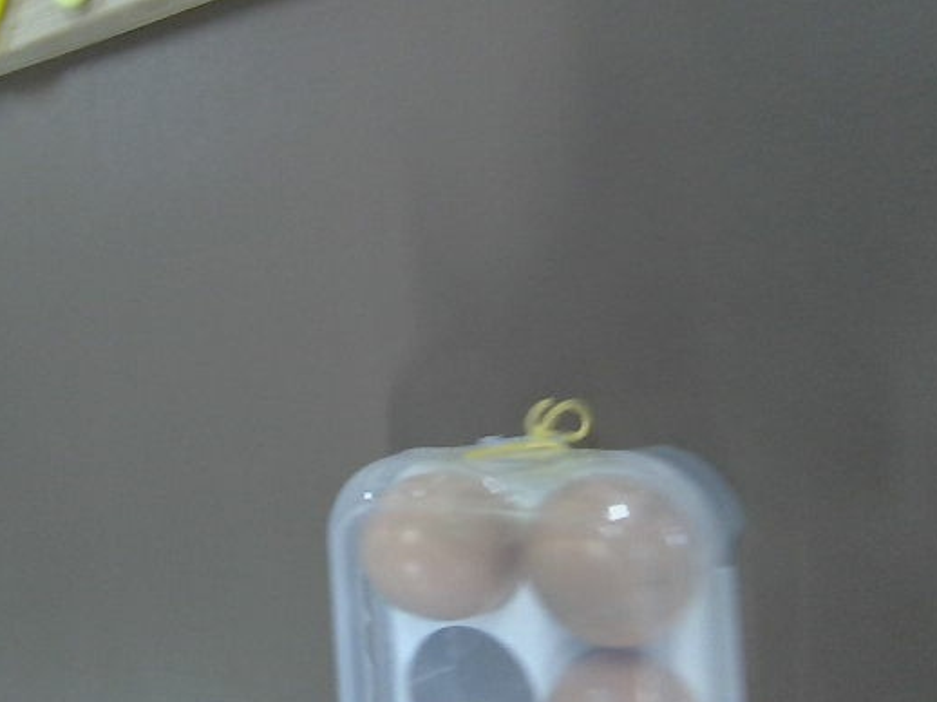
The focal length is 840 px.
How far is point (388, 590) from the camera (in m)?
0.237
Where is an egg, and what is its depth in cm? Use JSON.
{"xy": [440, 536], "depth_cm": 23.0}
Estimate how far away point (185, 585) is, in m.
0.350
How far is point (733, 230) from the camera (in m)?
0.227
